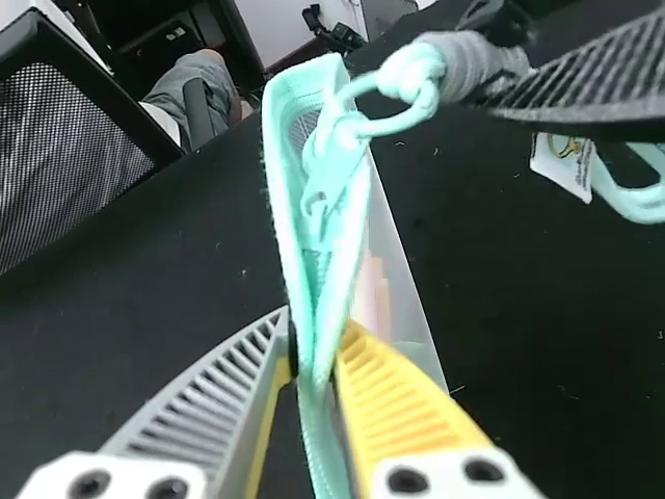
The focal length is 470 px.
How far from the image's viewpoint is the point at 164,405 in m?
0.09

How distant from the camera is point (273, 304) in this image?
1.220 feet

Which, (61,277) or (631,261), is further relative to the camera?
(61,277)

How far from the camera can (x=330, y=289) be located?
122 mm

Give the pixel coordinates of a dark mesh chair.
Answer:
(57,172)

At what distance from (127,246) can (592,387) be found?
404 millimetres

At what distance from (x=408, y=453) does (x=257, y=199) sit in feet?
1.25

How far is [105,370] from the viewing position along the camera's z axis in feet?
1.27

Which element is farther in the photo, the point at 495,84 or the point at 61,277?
the point at 61,277

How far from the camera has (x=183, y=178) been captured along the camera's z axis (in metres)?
0.50

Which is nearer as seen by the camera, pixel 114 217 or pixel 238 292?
pixel 238 292

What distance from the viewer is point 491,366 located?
0.967ft

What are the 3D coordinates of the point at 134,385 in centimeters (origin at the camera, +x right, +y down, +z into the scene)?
(-14.6, 11.1, 37.0)

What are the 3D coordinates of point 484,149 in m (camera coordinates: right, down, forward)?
(0.136, -0.078, 0.396)

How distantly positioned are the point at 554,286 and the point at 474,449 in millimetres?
266

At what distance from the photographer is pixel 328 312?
12.0 centimetres

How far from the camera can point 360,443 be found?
85mm
